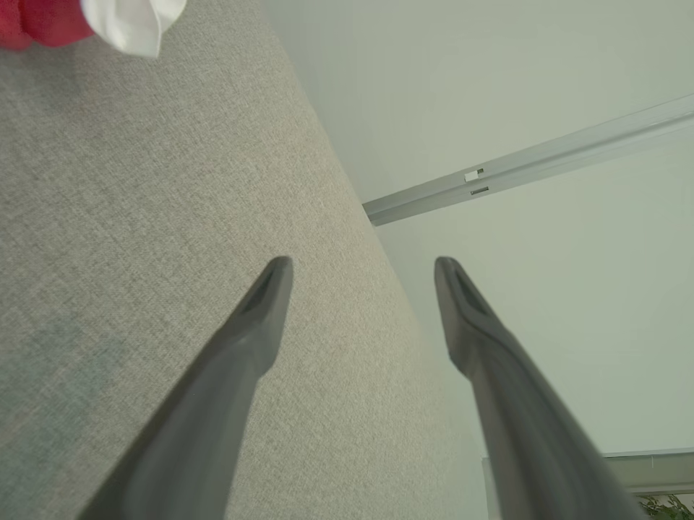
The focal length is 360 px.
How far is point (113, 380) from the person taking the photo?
0.137 m

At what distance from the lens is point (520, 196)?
66.7 centimetres

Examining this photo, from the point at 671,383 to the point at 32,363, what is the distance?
43.64 inches

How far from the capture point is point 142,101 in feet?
0.573

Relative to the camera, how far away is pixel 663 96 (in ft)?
1.641

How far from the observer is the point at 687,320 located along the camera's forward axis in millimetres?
695

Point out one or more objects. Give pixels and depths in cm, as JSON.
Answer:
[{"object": "garment", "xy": [35, 18], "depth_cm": 11.5}]

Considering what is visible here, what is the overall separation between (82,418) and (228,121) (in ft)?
0.598

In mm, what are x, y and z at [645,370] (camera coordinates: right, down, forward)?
(683, 254, 785)

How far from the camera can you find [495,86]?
56.2 centimetres

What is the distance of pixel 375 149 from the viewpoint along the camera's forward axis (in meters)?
0.688

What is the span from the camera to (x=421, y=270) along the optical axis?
2.762ft

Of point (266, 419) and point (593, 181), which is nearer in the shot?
point (266, 419)

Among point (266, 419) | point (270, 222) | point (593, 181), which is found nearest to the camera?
point (266, 419)

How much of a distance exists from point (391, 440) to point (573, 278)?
60.4cm

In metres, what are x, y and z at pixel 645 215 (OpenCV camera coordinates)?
(0.543, -0.080, 0.618)

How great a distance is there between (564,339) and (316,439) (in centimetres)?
78.2

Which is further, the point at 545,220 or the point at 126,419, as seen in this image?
the point at 545,220
